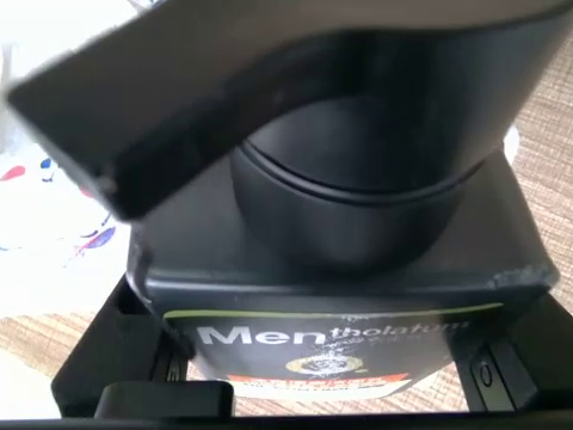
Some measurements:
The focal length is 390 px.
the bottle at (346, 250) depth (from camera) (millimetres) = 57
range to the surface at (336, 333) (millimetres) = 72
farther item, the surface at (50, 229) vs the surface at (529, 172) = surface at (529, 172)
